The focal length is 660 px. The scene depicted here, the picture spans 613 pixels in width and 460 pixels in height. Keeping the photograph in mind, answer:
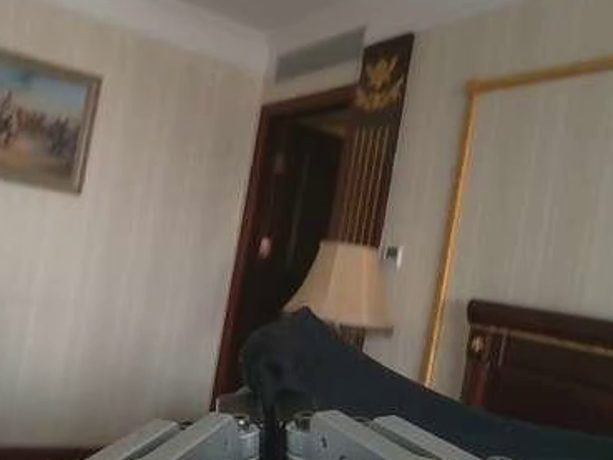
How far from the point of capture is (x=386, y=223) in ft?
9.140

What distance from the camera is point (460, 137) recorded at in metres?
2.554

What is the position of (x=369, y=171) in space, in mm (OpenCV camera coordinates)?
(266, -249, 2906)

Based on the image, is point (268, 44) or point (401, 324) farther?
point (268, 44)

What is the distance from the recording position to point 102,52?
128.43 inches

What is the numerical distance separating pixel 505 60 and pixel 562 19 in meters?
0.226

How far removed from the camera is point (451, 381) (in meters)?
2.372

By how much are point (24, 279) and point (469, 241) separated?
2.068 m

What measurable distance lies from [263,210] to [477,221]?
151.3 cm

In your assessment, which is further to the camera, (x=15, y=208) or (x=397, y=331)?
(x=15, y=208)

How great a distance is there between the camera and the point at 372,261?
2.541 m

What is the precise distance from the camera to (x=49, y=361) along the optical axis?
314.9 centimetres

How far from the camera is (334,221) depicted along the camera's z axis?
3033 mm

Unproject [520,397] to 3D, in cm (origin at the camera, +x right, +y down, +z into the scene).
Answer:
(65.8, 52.3, 210.2)

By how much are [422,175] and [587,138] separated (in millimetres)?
667

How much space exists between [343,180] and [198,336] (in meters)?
1.281

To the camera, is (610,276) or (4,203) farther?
(4,203)

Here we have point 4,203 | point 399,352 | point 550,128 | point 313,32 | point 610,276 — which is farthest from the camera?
point 313,32

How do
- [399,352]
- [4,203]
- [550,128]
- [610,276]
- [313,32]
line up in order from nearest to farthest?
[610,276] → [550,128] → [399,352] → [4,203] → [313,32]

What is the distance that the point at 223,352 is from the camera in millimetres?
3671

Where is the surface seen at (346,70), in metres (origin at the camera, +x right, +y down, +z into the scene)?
(0.183, -0.759, 3.207)

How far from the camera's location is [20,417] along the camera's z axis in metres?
3.074

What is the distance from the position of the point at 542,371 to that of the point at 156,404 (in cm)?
217.4
